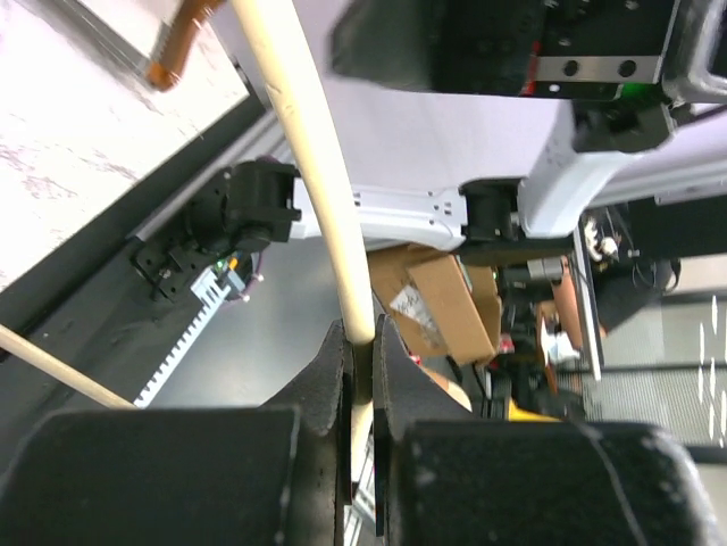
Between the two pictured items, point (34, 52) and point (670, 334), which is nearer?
point (34, 52)

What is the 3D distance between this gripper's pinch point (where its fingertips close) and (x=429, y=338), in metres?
0.835

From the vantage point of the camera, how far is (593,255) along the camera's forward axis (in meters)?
0.889

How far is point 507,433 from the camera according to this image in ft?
0.111

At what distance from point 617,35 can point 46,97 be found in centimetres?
46.8

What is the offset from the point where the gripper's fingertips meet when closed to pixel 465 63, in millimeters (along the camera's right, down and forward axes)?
(42, -109, 41)

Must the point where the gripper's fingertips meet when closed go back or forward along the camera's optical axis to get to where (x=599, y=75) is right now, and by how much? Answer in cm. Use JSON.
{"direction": "forward", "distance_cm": 2.6}

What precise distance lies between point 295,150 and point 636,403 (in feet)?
15.620

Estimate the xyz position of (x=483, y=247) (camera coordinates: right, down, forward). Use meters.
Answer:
(0.126, -0.031, 0.497)

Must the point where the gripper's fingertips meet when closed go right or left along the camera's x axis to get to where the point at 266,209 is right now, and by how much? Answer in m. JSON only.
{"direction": "left", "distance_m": 0.102}

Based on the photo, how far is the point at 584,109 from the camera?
31.0cm

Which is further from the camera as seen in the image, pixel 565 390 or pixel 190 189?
pixel 565 390

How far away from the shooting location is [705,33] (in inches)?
6.14

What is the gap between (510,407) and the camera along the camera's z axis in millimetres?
3779

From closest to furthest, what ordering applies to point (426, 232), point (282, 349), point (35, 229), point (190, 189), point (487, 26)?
point (487, 26) → point (35, 229) → point (426, 232) → point (190, 189) → point (282, 349)

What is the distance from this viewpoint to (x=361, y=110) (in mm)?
717

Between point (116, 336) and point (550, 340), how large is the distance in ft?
11.633

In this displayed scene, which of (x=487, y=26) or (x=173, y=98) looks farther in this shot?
(x=173, y=98)

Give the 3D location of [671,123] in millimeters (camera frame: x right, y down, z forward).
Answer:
(183, -92, 266)

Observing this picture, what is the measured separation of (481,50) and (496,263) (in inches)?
14.61

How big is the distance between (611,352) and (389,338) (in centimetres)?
474.5

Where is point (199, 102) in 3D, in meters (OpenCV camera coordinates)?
(-0.223, -0.224, 0.576)

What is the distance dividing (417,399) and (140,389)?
44.4cm

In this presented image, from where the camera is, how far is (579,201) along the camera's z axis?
413mm

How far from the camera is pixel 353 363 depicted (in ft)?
0.341

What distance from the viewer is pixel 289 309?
2.207ft

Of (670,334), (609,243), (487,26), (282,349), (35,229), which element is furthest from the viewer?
(670,334)
